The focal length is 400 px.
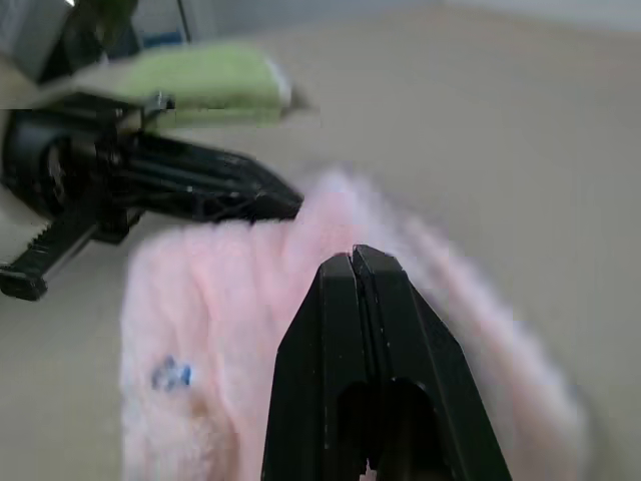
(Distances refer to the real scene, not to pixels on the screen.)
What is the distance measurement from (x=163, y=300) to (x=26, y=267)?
0.137 ft

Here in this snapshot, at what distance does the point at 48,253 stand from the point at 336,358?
11.0 centimetres

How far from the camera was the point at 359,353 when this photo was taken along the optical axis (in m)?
0.062

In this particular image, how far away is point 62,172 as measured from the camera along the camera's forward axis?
13.9 cm

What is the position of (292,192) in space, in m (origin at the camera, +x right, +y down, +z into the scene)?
(-0.009, -0.018, 0.150)

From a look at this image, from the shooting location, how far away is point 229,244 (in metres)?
0.146

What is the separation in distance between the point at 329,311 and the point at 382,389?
1.6cm

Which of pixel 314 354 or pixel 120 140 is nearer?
pixel 314 354

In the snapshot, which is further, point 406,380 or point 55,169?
point 55,169

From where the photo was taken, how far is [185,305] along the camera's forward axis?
13.4cm

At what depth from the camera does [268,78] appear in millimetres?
337

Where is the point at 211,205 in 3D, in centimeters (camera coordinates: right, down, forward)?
(-3.9, -1.3, 14.8)

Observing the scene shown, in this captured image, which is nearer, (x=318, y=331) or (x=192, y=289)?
(x=318, y=331)

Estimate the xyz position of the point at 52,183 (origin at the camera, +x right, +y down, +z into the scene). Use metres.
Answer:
(-0.092, -0.019, 0.138)

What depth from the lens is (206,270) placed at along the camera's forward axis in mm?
142

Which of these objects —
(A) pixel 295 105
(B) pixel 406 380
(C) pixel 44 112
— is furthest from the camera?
(A) pixel 295 105

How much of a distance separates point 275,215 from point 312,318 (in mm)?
84

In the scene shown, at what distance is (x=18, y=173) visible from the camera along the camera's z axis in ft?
0.437

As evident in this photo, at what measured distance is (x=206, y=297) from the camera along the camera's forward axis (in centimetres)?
13.5

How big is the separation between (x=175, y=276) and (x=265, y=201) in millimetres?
42

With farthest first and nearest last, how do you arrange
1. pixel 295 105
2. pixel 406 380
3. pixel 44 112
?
1. pixel 295 105
2. pixel 44 112
3. pixel 406 380

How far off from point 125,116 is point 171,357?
9.0cm

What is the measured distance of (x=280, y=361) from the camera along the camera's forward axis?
6.4 cm
